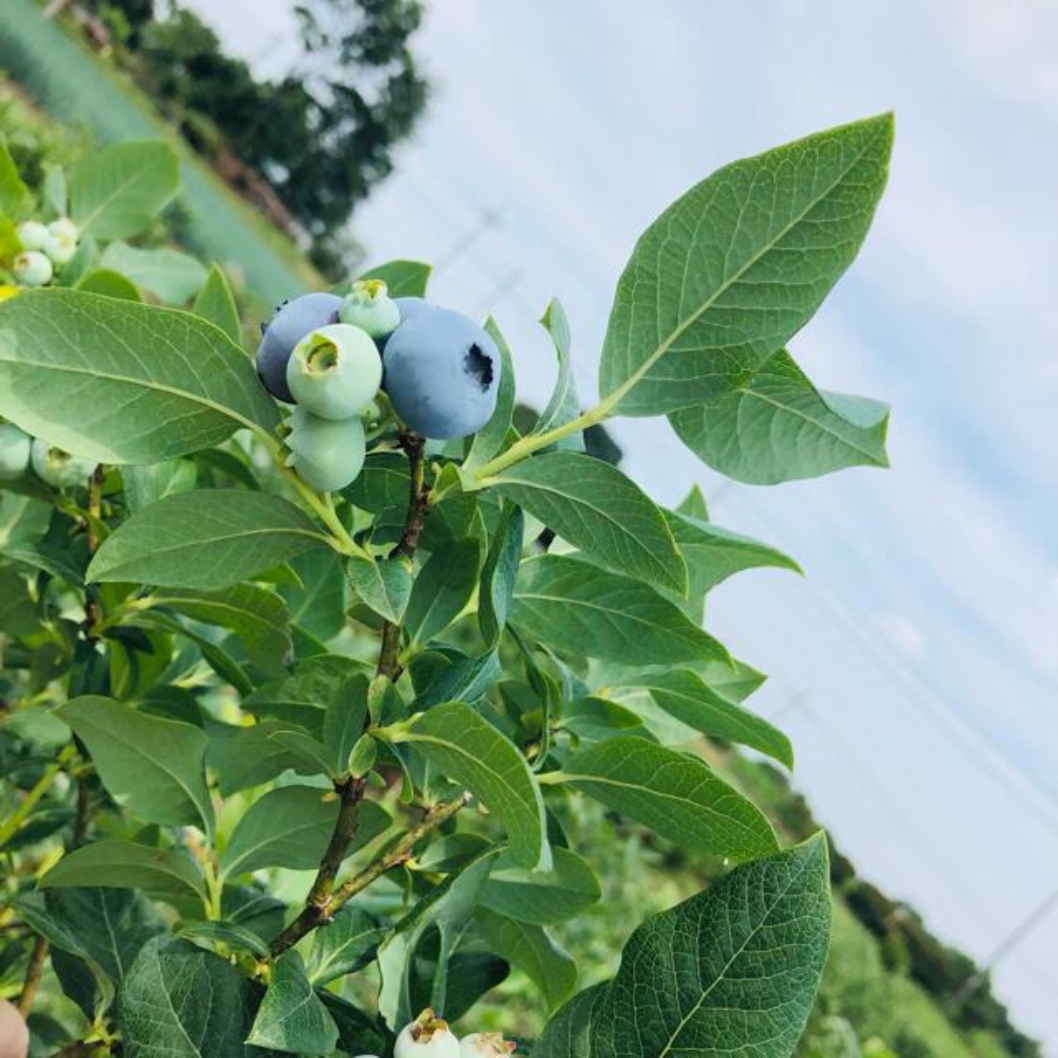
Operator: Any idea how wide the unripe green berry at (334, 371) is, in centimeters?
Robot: Close to 1.1 cm.
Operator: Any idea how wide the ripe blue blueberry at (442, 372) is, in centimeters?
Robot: Close to 1.6 cm.
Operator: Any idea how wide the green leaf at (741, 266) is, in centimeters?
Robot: Close to 2.1 cm.
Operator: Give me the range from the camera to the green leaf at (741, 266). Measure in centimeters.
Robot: Somewhere near 18.9 cm.
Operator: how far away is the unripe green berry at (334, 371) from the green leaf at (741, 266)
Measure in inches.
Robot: It comes to 2.0 in.
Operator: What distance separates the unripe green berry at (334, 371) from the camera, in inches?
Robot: Around 7.1 in.
